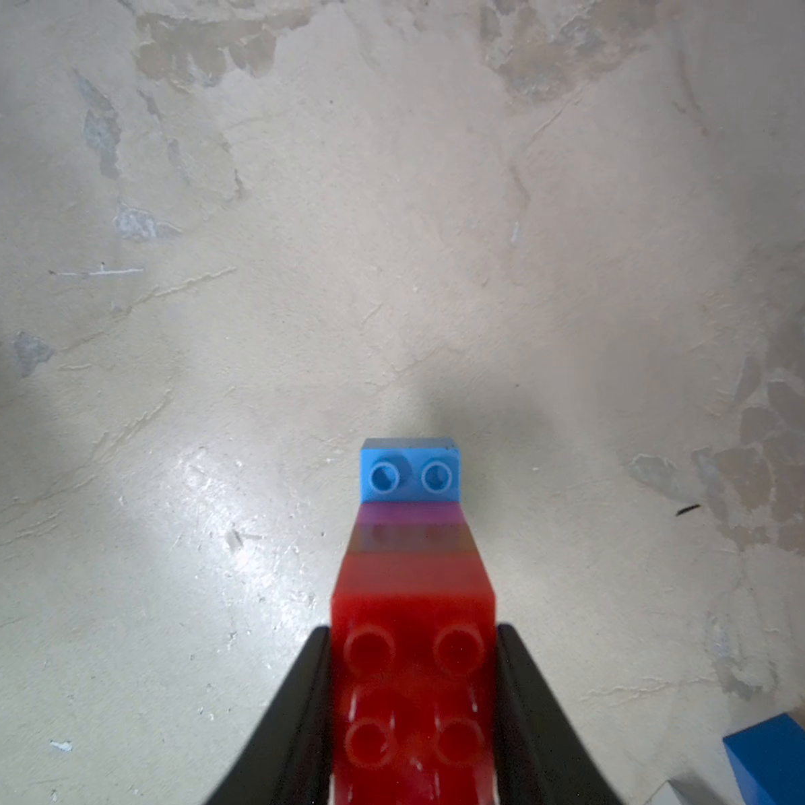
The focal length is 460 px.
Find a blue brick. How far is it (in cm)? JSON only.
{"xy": [407, 467], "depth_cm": 13.7}
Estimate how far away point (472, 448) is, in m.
0.202
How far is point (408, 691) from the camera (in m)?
0.083
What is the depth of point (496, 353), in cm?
19.9
